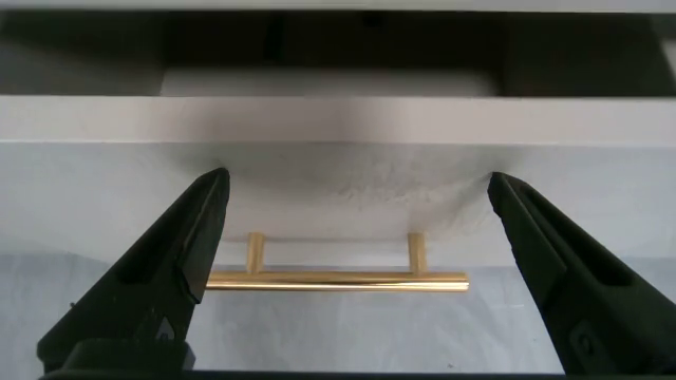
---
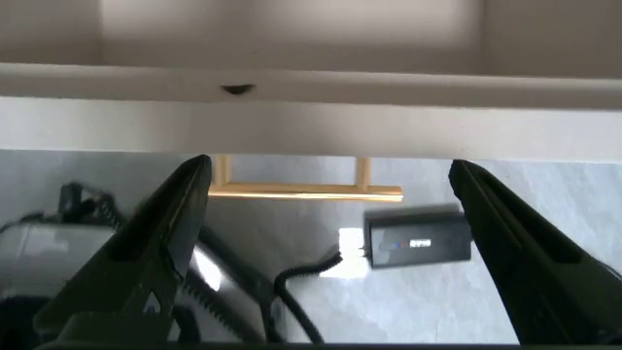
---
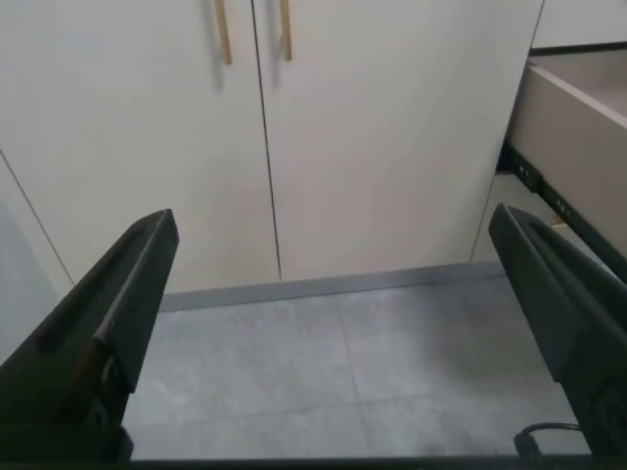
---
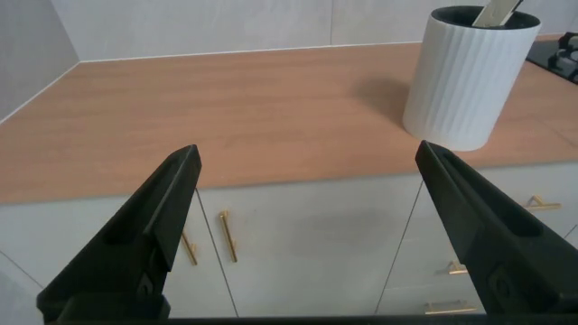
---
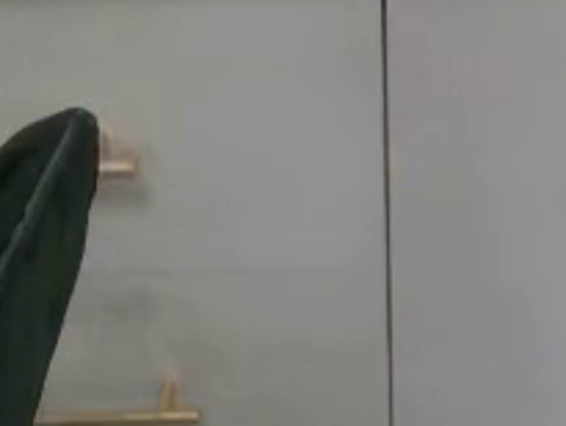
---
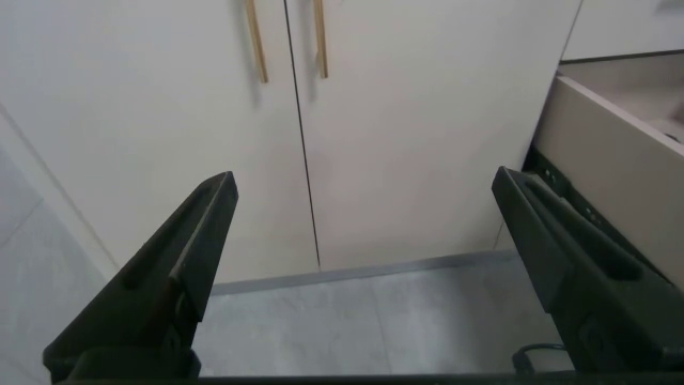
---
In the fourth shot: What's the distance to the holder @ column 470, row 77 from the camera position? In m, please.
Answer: Close to 0.398 metres.
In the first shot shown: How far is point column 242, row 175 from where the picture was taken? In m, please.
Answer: Roughly 0.137 metres from the viewpoint.
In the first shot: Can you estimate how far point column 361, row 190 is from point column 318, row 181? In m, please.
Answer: About 0.020 metres apart.
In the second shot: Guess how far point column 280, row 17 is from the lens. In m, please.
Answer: About 0.273 metres.
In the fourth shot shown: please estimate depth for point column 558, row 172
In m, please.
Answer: Depth: 0.502 metres.
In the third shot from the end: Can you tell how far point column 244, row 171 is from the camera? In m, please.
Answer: Estimated at 0.466 metres.
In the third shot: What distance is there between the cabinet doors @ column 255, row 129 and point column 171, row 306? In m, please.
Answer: It's about 0.518 metres.
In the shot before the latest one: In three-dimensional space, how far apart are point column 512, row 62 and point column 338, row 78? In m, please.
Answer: Close to 0.082 metres.
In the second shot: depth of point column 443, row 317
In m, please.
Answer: 0.674 metres, roughly.
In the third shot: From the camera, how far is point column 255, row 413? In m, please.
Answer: Looks like 0.797 metres.
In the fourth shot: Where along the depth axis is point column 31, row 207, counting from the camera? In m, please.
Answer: Roughly 0.438 metres.
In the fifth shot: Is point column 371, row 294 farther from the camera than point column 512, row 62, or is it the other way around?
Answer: Point column 371, row 294 is further away.
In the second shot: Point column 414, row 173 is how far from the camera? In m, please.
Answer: Around 0.642 metres.
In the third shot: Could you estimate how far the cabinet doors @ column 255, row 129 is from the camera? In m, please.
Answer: Its depth is about 0.635 metres.
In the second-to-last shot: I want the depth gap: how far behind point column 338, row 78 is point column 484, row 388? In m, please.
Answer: Around 0.204 metres, I think.
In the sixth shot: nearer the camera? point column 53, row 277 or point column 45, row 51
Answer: Point column 45, row 51 is closer to the camera.
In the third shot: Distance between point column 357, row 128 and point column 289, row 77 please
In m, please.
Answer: Around 0.134 metres, point to point.
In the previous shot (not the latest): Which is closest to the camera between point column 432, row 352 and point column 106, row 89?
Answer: Looks like point column 106, row 89.
